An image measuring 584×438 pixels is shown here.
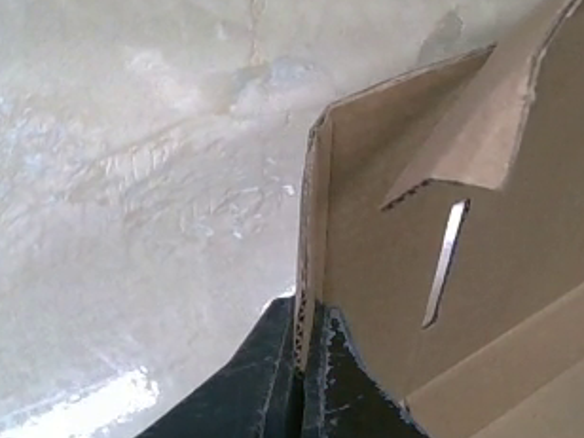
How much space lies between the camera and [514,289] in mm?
219

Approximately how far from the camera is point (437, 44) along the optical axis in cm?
34.7

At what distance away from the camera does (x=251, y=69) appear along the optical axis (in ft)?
1.131

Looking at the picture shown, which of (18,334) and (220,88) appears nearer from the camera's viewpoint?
(18,334)

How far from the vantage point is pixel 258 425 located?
87mm

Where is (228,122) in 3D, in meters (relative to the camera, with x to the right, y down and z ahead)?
(-0.028, -0.044, 0.338)

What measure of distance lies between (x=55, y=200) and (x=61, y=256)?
0.026 metres

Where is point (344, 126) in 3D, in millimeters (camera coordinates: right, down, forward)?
(9, -15, 120)

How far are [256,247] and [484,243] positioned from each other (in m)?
0.152

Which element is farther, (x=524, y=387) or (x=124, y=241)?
(x=124, y=241)

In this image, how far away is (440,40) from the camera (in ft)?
1.141

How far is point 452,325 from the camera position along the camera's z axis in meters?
0.207

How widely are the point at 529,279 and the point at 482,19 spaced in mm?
174

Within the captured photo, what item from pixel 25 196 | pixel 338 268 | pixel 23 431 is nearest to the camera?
pixel 338 268

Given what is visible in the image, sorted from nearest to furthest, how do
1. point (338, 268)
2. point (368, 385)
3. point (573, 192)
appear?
point (368, 385)
point (338, 268)
point (573, 192)

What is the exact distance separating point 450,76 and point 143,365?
221 mm

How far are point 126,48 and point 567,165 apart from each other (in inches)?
8.98

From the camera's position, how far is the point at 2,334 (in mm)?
316

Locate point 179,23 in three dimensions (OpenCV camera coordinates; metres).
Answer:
(-0.053, -0.092, 0.350)

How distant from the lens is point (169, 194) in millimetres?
330

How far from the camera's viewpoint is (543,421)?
263 millimetres

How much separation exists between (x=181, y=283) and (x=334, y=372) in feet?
0.730

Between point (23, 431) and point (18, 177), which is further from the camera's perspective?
point (18, 177)
